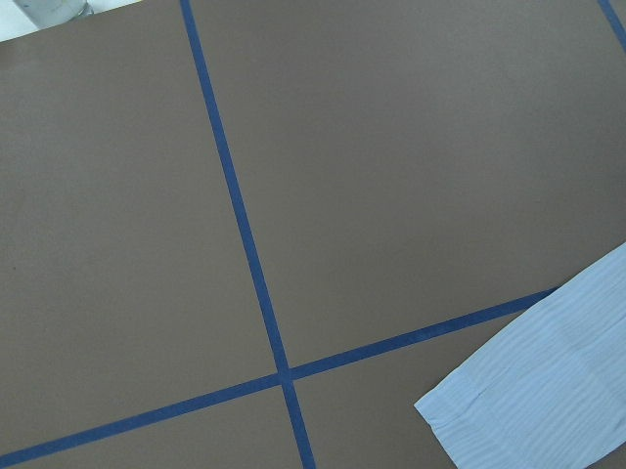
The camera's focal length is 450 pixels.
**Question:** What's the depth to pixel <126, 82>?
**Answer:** approximately 44.3 centimeters

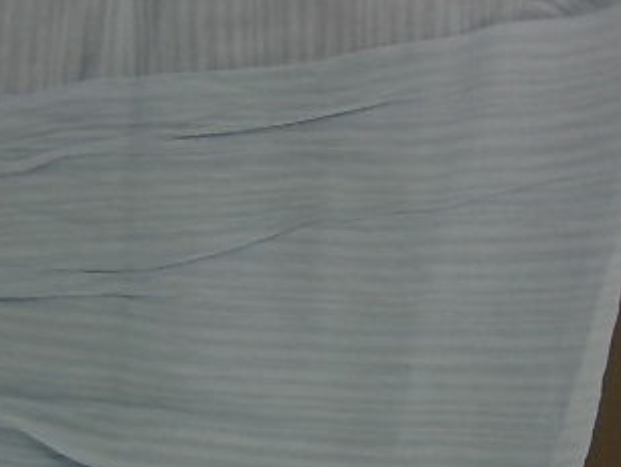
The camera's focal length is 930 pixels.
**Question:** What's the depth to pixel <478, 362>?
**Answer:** approximately 29.0 centimeters

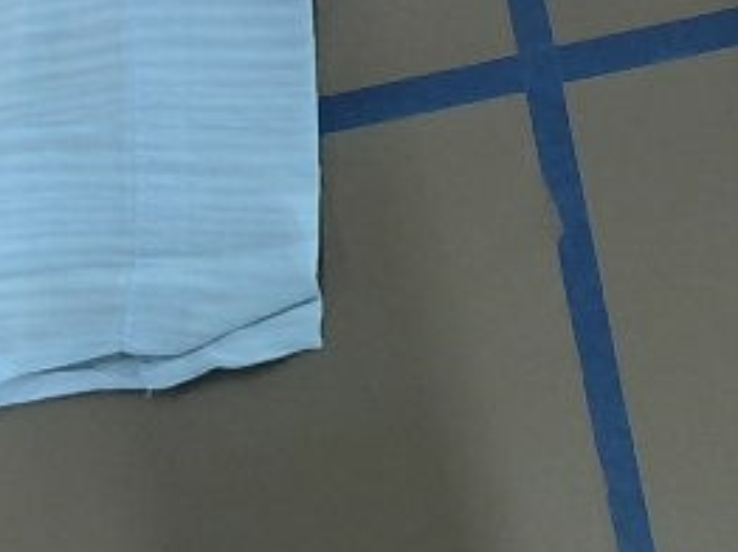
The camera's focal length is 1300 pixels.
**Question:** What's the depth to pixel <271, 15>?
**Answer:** approximately 35.3 centimeters

